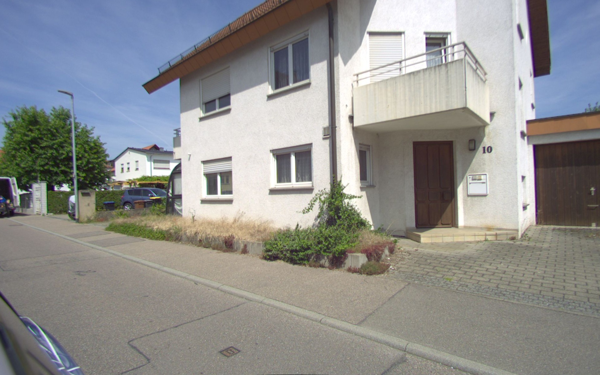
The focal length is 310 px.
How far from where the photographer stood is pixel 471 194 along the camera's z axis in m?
7.59

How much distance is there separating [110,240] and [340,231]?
24.2 feet

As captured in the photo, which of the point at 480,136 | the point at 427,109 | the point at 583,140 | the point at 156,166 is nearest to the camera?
the point at 427,109

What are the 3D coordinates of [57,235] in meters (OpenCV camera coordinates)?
(-8.92, 1.77, 11.68)

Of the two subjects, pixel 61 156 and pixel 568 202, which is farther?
pixel 61 156

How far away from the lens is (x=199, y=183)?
34.4 ft

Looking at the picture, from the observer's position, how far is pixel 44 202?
831 inches

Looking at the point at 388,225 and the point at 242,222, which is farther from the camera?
the point at 242,222

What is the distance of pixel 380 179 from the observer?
26.5 feet

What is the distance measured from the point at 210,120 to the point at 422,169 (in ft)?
21.4

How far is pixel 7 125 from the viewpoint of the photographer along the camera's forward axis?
79.0ft

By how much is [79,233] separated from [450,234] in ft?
40.9

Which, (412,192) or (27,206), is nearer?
(412,192)

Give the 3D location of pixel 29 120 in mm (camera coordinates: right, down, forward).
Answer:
(-19949, -4844, 23428)

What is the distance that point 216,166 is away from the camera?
9905 mm

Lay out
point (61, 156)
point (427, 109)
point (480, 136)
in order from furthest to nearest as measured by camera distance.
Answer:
point (61, 156)
point (480, 136)
point (427, 109)

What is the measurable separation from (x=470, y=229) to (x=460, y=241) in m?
1.00

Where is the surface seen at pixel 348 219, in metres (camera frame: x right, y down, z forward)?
(1.12, 0.68, 6.58)

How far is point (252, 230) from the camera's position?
7645mm

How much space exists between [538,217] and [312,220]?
6.59 meters

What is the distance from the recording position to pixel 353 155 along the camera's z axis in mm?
7159

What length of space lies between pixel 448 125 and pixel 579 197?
4.23 meters

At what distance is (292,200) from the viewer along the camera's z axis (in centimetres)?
777
